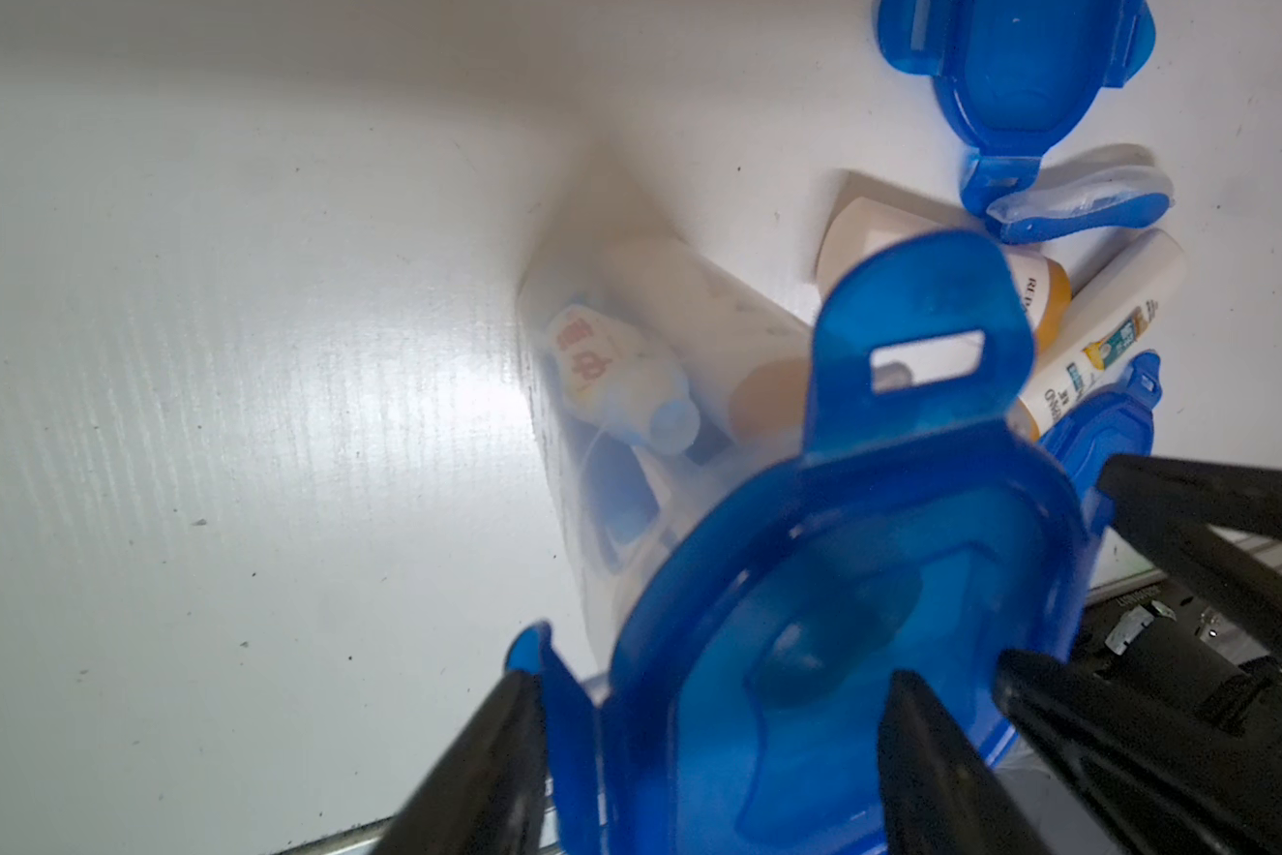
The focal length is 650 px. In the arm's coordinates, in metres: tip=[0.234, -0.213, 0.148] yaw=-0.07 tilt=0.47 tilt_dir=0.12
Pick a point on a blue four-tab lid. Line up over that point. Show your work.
Blue four-tab lid: at (1016, 21)
Going straight down, the gripper lands at: (713, 704)
Offset right in the image ≈ 0.178 m
Offset up in the image ≈ 0.094 m
Image right, in the arm's axes = (cos(yaw), sin(yaw)) = (cos(-0.07), sin(-0.07)) = (0.998, -0.070)
Image up, in the arm's axes = (-sin(yaw), cos(yaw)) = (0.070, 0.998)
Move = offset right × image right + offset up × image up = 0.178 × (0.998, -0.070) + 0.094 × (0.070, 0.998) = (0.184, 0.081) m
Goal = tip + move = (0.234, -0.213) + (0.184, 0.081) = (0.418, -0.132) m
Distance to move = √(0.184² + 0.081²) = 0.201 m
Lined up before the move (within 0.02 m)? 0.201 ≥ 0.02, so no
